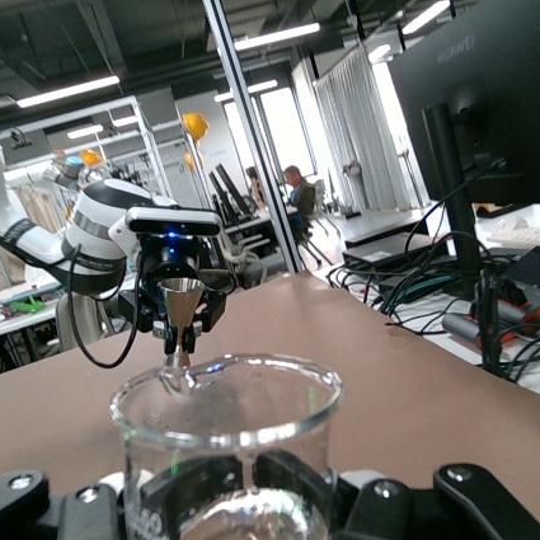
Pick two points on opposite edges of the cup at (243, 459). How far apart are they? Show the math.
True size ≈ 4.3 cm
Edge pixels: (126, 459), (327, 459)
Size in pixels = 327 - 126 = 201 px
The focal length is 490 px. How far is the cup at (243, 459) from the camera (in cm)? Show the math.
Distance from the camera = focal length · true size / size in pixels = 490 · 4.3 / 201 = 10.5 cm
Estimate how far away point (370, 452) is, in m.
0.490
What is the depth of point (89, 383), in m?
0.999
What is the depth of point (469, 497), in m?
0.094
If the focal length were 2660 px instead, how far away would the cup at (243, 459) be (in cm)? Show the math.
Distance from the camera = focal length · true size / size in pixels = 2660 · 4.3 / 201 = 56.9 cm
